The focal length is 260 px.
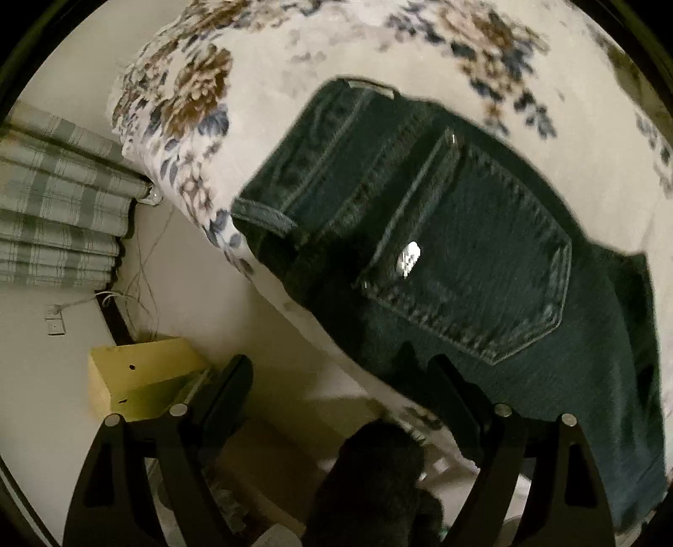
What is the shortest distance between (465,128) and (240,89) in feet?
0.776

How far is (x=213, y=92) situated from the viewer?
22.2 cm

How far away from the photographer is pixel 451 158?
0.137m

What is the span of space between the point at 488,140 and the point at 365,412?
26.08 inches

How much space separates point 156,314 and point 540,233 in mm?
1160

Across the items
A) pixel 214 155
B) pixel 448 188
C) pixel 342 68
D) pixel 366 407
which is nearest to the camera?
pixel 448 188

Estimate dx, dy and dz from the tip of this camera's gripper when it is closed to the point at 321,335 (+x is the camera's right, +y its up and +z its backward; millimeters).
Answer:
(-13, -2, -62)

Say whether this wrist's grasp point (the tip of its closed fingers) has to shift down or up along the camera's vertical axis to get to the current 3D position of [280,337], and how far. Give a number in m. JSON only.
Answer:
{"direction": "down", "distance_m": 0.109}

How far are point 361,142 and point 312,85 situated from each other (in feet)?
0.352

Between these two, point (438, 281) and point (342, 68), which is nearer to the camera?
point (438, 281)

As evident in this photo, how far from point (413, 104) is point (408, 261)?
11.5cm

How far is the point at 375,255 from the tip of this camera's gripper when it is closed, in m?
0.060

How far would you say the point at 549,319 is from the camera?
0.126 metres

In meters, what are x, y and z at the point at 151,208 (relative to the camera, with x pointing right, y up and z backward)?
(-0.842, 0.350, -0.892)

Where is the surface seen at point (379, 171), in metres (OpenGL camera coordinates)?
(0.025, 0.071, -0.147)

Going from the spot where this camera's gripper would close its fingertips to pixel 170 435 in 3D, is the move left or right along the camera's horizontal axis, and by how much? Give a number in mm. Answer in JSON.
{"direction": "left", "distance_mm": 52}

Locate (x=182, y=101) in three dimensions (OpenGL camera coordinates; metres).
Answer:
(-0.219, 0.257, -0.240)

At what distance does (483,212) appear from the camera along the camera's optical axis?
135 mm

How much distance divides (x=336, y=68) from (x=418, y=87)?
0.081 meters

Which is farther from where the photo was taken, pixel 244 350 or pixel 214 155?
pixel 244 350

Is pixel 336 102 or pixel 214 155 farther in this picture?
pixel 214 155

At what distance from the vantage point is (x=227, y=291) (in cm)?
75.7

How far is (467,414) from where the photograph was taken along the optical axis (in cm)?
7.3

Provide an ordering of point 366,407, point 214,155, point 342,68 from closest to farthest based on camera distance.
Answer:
point 342,68 < point 214,155 < point 366,407

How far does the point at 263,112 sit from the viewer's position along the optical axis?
0.659 ft

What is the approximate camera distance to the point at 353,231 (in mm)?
151

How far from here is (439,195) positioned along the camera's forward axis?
140mm
